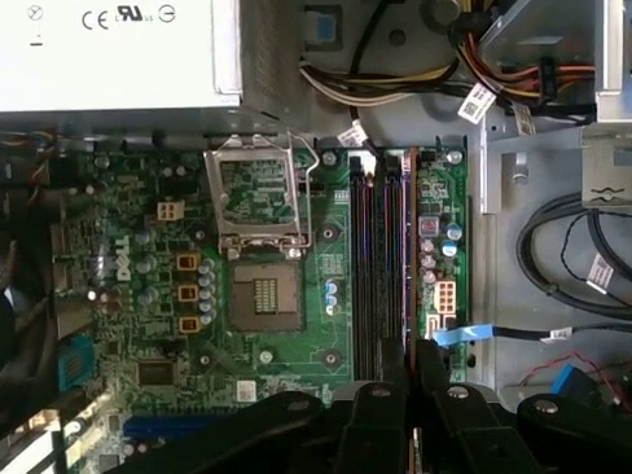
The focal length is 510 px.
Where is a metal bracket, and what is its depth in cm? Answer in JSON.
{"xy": [290, 236], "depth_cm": 29.3}
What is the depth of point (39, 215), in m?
0.253
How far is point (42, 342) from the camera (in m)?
0.243
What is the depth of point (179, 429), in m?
0.297
